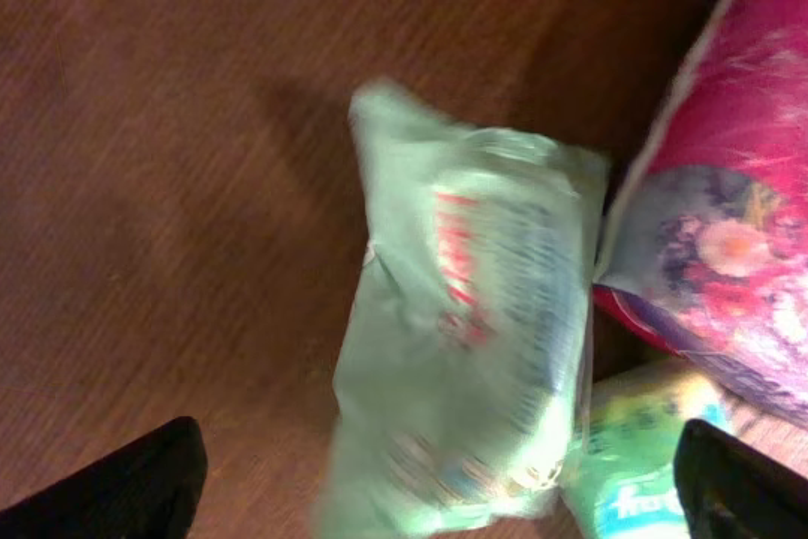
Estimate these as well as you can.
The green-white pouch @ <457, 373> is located 50 mm from the end effector's fingertips.
